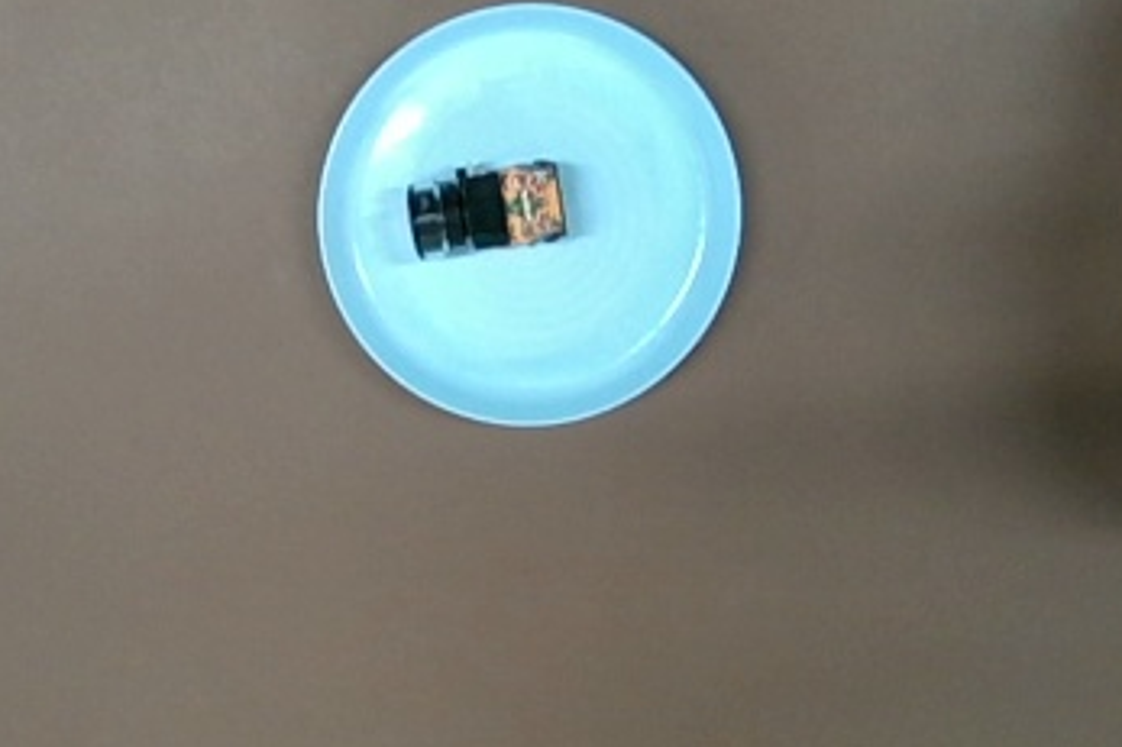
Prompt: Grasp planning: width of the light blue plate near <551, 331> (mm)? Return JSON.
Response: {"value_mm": 186}

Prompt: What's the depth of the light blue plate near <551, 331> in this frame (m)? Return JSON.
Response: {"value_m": 0.573}

